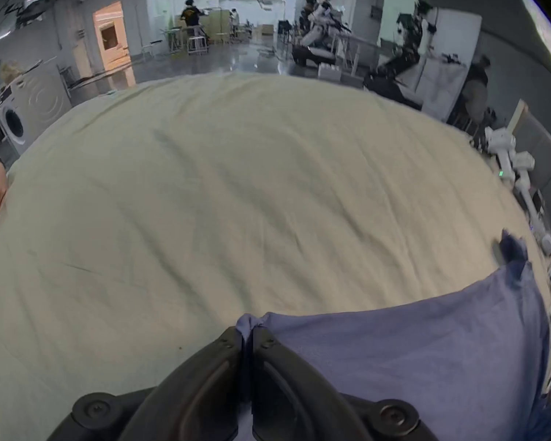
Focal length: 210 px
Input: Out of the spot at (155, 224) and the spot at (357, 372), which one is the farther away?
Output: the spot at (155, 224)
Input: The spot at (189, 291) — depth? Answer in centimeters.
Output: around 13.5 cm
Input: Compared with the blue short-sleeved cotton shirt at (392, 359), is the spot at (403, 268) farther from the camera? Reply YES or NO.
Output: YES
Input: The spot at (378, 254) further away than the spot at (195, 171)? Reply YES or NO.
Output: NO
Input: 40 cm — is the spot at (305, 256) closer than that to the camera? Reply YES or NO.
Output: YES
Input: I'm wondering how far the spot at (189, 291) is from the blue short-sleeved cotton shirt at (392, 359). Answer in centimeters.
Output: around 16.7 cm
